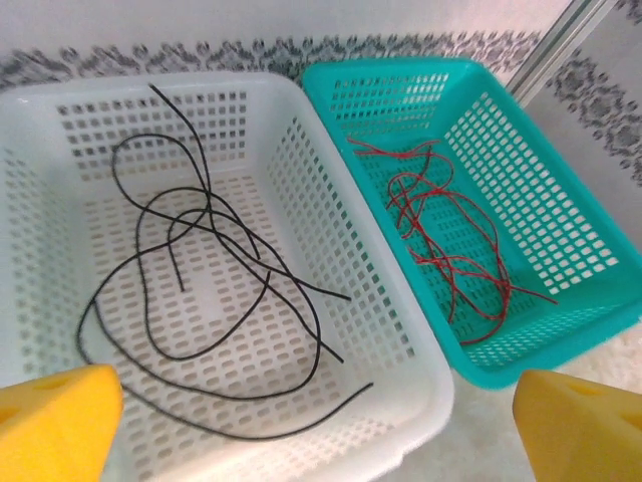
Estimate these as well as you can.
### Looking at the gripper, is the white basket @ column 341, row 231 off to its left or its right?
right

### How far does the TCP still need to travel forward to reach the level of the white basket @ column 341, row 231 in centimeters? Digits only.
24.9

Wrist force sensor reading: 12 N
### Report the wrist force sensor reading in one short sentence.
The wrist force sensor reads 12 N.

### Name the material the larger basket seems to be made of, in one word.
Plastic

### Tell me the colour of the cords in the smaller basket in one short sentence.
The cords in the smaller basket are red.

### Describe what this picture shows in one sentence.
Two perforated baskets sit side by side against a patterned wall, a white one holding black cords and a teal one holding thin red cords, with yellow gripper fingers at the lower edges.

